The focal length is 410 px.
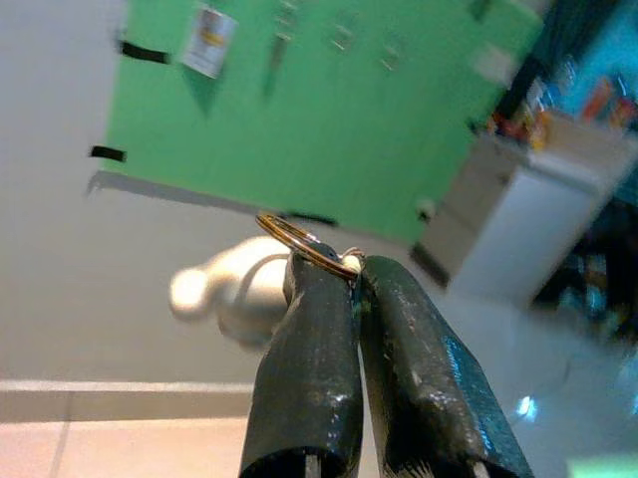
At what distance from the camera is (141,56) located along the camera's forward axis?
53.4 centimetres

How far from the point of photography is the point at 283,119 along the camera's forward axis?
630 mm

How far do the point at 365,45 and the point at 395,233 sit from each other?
14.29 inches

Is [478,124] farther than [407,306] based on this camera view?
Yes

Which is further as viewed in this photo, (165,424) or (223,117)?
(165,424)

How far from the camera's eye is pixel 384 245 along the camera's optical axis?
2.699ft

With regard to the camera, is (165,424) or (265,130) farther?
(165,424)

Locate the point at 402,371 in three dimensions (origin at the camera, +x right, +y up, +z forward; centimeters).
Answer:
(1.3, -2.1, 6.1)

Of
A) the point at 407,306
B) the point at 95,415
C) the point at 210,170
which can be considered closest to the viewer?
the point at 407,306

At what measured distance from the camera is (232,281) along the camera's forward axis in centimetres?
10.6

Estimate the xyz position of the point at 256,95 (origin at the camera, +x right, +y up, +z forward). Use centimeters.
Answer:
(-9.0, 20.5, 59.9)

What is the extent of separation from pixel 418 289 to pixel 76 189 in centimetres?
65.0

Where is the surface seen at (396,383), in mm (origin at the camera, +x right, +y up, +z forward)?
(12, -23, 60)

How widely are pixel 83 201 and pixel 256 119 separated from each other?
0.292 m

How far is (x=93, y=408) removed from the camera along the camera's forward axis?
0.819 metres

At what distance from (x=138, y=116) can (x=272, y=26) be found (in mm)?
227

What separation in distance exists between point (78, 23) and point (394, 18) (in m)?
0.429

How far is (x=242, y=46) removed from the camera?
22.08 inches

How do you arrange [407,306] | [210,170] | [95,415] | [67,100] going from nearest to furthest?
[407,306] → [67,100] → [210,170] → [95,415]

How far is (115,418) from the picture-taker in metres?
0.826

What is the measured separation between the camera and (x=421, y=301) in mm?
70

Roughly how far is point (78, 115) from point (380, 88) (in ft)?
1.463

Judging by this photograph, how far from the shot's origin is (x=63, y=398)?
0.791m
